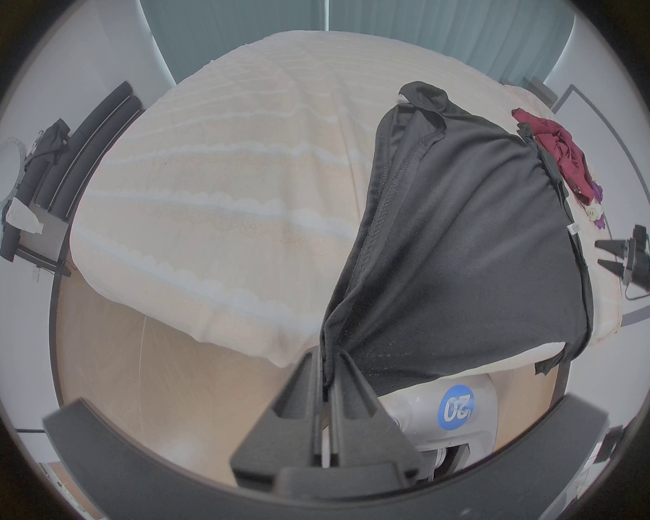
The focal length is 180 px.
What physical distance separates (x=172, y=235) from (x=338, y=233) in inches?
6.07

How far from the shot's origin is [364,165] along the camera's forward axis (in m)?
0.154

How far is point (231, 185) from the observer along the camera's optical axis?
5.88 inches

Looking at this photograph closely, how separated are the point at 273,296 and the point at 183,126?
1.046ft

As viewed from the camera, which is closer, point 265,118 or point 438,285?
point 438,285

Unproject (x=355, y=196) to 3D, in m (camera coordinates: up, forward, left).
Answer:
(0.054, 0.144, -0.028)

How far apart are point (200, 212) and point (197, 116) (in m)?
0.223

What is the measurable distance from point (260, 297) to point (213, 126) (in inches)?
9.85

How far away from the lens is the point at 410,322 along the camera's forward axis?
0.114 metres

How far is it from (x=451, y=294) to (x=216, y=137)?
30.3 centimetres

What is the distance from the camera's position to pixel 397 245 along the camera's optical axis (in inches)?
4.73

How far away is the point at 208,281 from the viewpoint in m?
0.123

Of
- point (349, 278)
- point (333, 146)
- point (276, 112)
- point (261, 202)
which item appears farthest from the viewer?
point (276, 112)

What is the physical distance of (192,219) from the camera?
13.8 cm

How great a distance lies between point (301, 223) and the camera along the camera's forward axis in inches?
5.34

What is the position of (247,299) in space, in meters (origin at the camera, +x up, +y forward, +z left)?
(-0.029, 0.121, 0.056)

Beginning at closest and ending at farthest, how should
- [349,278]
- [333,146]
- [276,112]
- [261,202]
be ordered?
[349,278], [261,202], [333,146], [276,112]

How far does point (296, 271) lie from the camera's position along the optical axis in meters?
0.126

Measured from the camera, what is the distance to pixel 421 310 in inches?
4.53

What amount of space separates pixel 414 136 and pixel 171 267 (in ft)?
0.904

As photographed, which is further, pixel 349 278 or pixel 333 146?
pixel 333 146

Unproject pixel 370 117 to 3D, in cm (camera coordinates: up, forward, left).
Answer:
(18.5, 18.6, -6.1)

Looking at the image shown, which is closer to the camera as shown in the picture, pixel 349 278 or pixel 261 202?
pixel 349 278
